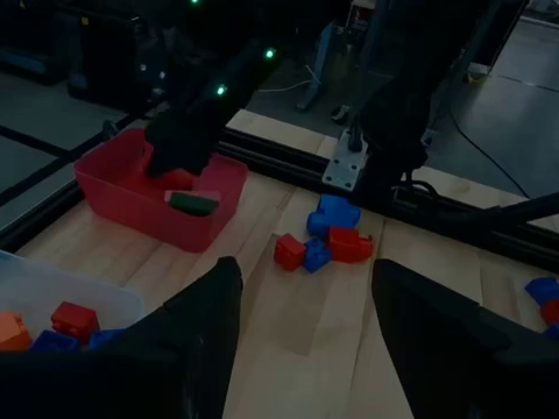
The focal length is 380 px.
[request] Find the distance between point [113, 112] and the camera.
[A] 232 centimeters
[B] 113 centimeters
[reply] A
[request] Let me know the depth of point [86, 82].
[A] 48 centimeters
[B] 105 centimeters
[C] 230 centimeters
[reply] C
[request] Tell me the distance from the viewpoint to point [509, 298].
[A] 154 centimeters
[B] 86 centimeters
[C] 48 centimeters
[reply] C
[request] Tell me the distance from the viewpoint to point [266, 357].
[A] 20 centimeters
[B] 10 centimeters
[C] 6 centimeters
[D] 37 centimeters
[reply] D
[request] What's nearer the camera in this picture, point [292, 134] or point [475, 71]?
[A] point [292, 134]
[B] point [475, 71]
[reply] A
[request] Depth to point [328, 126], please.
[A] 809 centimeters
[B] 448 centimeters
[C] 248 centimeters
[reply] C
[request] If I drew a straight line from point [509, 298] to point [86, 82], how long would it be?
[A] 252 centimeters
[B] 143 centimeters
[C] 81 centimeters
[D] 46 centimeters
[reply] A
